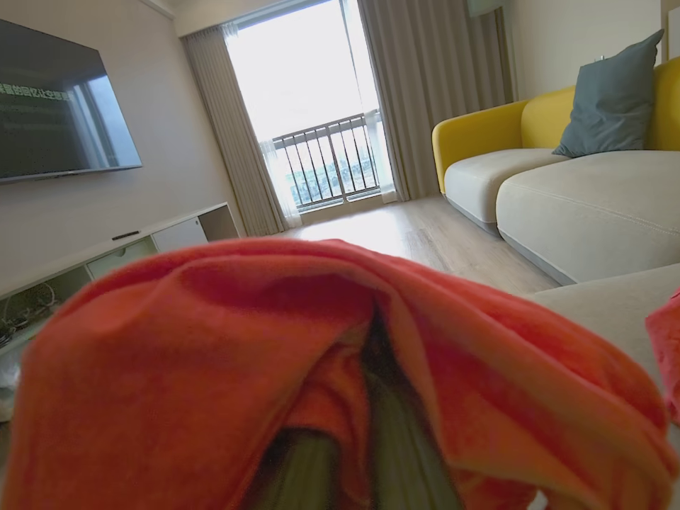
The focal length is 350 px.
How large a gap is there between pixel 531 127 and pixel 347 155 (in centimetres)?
178.0

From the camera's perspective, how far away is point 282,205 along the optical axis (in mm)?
3521

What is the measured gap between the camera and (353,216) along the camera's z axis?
335.9cm

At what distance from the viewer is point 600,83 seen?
1343mm

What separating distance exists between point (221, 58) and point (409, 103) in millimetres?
1742

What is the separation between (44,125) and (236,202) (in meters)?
1.965

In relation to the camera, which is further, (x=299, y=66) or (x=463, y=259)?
(x=299, y=66)

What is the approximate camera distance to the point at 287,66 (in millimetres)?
3307

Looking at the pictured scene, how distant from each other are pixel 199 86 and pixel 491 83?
104.49 inches

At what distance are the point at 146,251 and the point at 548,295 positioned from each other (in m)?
1.721

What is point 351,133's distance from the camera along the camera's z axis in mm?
3469

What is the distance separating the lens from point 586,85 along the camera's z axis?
143.1 cm

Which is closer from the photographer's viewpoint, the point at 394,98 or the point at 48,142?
the point at 48,142

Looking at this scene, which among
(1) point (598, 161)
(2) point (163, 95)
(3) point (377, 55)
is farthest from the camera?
(3) point (377, 55)

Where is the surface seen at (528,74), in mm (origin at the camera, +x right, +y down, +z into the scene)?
(1510, -1449, 2730)

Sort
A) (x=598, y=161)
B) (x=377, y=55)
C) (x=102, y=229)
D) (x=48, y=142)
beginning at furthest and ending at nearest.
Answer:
(x=377, y=55) → (x=102, y=229) → (x=48, y=142) → (x=598, y=161)

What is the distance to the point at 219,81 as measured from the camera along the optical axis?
10.489 feet

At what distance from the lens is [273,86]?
3.372 metres

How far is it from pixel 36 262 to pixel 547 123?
264.3 centimetres

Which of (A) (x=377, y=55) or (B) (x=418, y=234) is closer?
(B) (x=418, y=234)

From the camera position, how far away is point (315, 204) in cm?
370.3

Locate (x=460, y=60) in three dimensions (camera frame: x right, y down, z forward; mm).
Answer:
(1081, -1741, 3077)

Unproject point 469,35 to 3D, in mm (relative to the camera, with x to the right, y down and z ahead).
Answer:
(1135, -1927, 3004)
